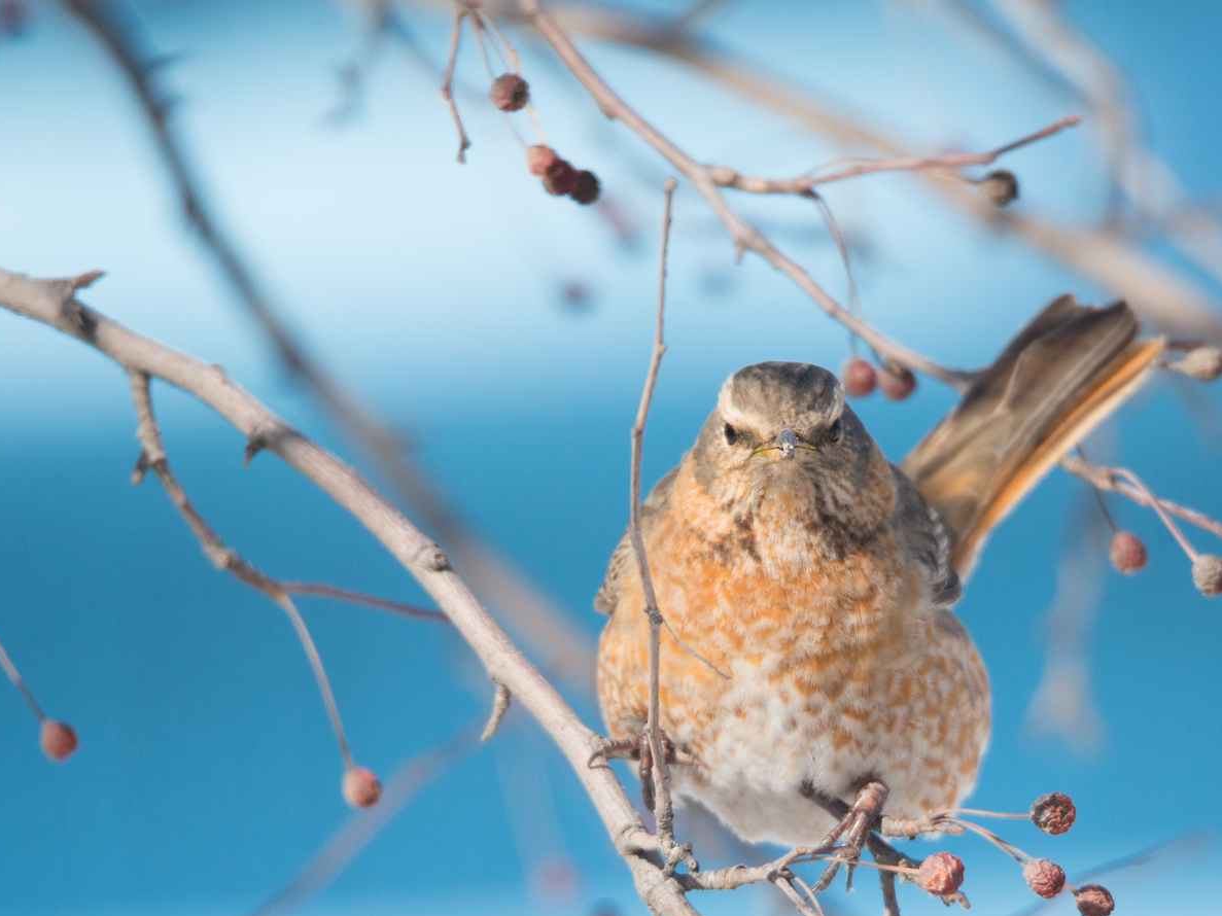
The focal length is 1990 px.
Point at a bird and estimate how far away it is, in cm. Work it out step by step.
Pixel: (837, 582)
Opposite edges: (644, 789), (1075, 301)
Size in the image = √((1075 − 644)² + (789 − 301)²) = 651 px
Physical size ≈ 17.0 cm
Distance = focal length × physical size / size in the image = 1990 × 17.0 / 651 = 52.0 cm
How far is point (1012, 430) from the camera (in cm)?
58.7
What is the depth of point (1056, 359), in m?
0.57
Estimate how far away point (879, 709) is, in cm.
51.3
